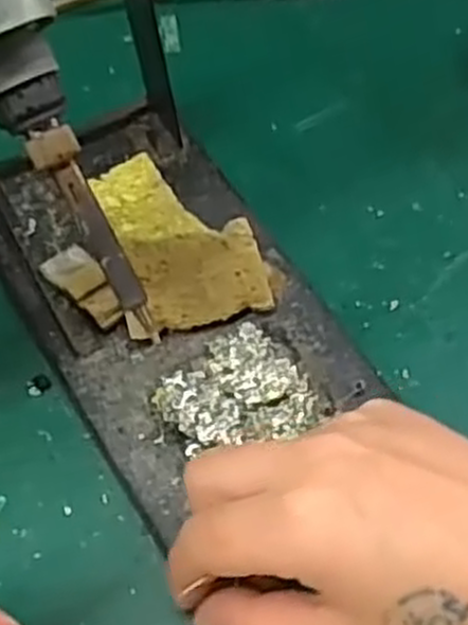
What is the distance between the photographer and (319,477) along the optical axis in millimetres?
226

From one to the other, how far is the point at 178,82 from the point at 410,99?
4.18 inches

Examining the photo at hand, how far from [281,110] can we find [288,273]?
97 millimetres

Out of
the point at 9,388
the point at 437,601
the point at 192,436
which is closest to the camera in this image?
the point at 437,601

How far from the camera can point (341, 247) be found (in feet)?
1.176

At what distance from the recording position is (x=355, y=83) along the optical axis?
1.340ft

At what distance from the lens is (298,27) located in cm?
43.1

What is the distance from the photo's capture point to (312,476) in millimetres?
227

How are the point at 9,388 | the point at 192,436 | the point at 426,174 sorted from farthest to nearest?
the point at 426,174, the point at 9,388, the point at 192,436

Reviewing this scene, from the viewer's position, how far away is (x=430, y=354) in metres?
0.330

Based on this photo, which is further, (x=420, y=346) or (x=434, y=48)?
(x=434, y=48)

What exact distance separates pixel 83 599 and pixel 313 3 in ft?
1.002

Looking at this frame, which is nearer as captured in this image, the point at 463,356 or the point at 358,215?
the point at 463,356

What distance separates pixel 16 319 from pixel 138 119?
0.103 metres

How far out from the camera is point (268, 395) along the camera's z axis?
1.019ft

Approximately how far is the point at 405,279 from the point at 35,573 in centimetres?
18.2

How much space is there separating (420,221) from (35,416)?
0.177 metres

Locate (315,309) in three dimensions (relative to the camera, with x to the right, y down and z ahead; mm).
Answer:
(32, -1, 331)

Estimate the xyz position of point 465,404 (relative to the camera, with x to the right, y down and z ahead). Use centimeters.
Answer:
(8.9, 3.5, 31.6)

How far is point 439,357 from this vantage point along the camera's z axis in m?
0.328

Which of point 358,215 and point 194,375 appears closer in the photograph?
point 194,375

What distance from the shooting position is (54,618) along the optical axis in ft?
0.940

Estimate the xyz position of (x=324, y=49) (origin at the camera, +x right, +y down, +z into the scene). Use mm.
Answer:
(44, -124, 421)
